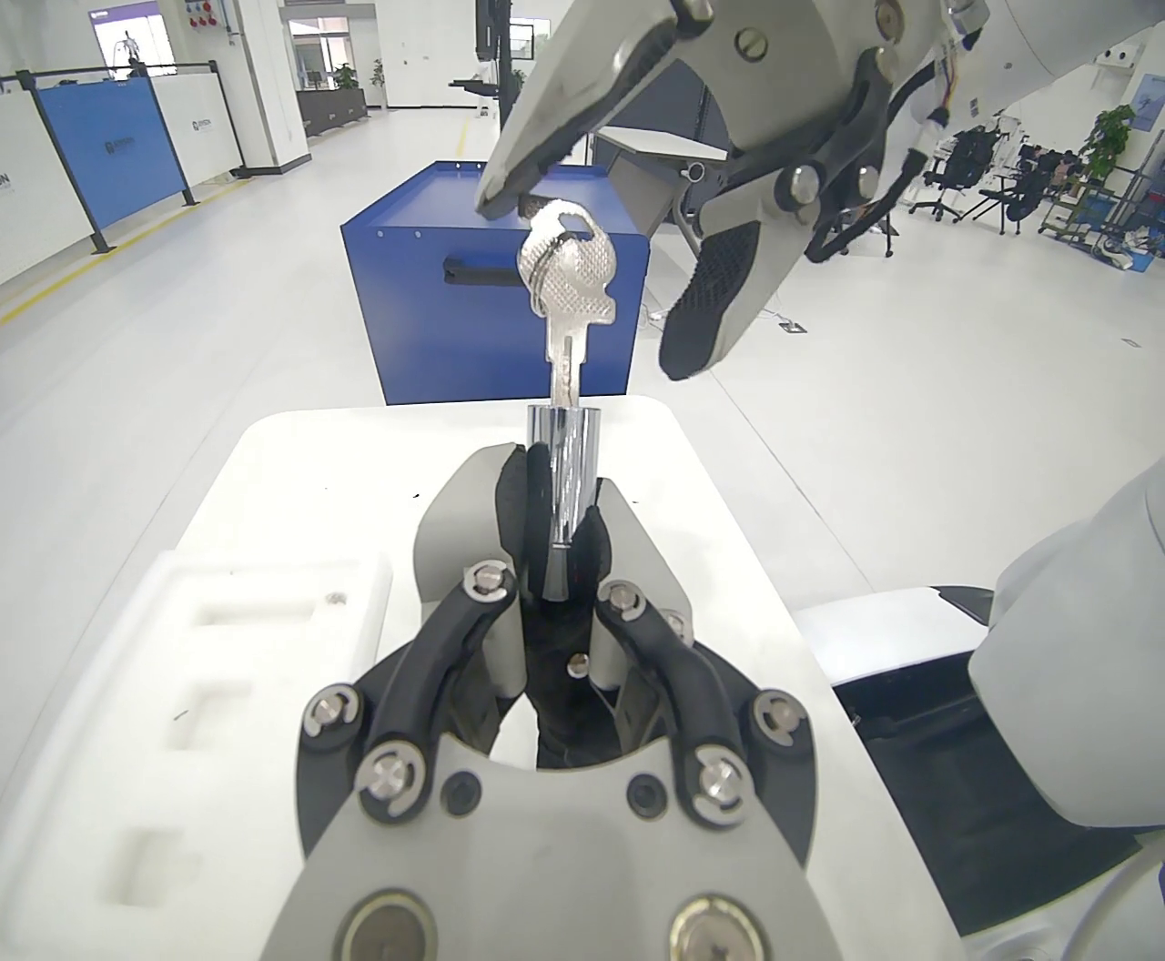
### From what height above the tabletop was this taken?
The camera is at 0.357 m.

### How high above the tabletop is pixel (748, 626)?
It's 0.000 m up.

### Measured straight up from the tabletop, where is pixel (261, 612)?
It's 0.028 m up.

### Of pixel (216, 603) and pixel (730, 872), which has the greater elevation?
Pixel (730, 872) is higher.

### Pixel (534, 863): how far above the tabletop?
Its height is 0.290 m.

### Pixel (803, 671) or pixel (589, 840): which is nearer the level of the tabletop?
It's pixel (803, 671).

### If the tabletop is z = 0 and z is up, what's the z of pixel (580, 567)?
It's 0.265 m up.

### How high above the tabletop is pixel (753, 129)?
It's 0.353 m up.

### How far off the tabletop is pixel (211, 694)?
It's 0.028 m up.

